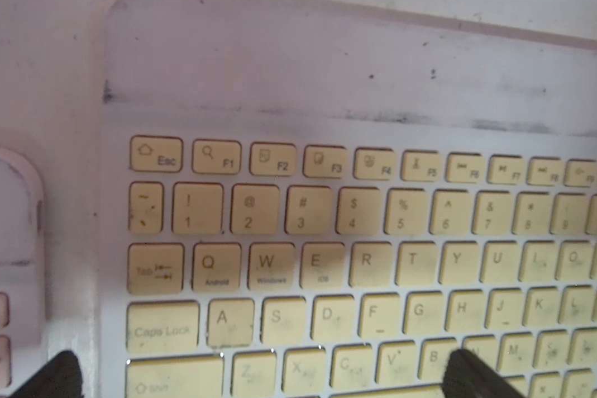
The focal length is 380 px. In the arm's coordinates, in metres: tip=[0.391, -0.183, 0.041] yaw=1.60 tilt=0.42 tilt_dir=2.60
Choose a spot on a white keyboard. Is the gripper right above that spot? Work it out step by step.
White keyboard: pixel (381, 184)
Spot straight below the gripper: (243, 322)
Gap right in the picture: about 0.046 m
Gap up in the picture: about 0.040 m
Picture right, in the arm's axes = (cos(yaw), sin(yaw)) = (cos(1.60), sin(1.60)) = (-0.029, 1.000)
Picture up, in the arm's axes = (-sin(yaw), cos(yaw)) = (-1.000, -0.029)
Move = gap right * picture right + gap up * picture up = 0.046 * (-0.029, 1.000) + 0.040 * (-1.000, -0.029) = (-0.041, 0.045) m
New position = tip + move = (0.391, -0.183) + (-0.041, 0.045) = (0.350, -0.138) m
Distance to move = sqrt((-0.041)^2 + 0.045^2) = 0.061 m
Lined up (within 0.02 m)? 0.061 >= 0.02, so no
